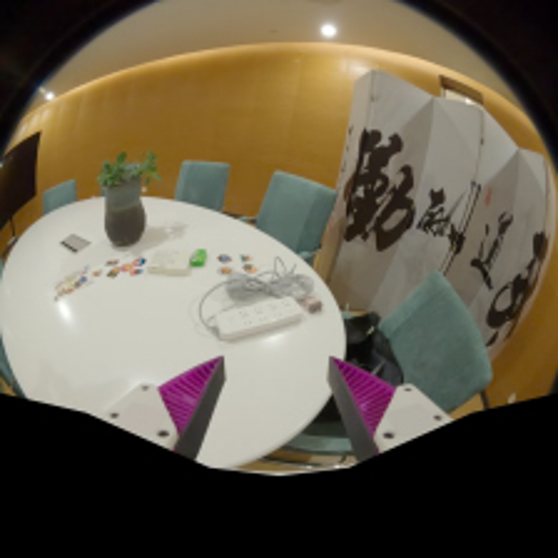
Range to pixel (178, 150)? (in mm) Roughly is fine. around 2526 mm
Range to pixel (389, 175)? (in mm) Roughly is fine. around 1064 mm
Range to pixel (240, 340)? (in mm) Roughly is fine. around 513 mm
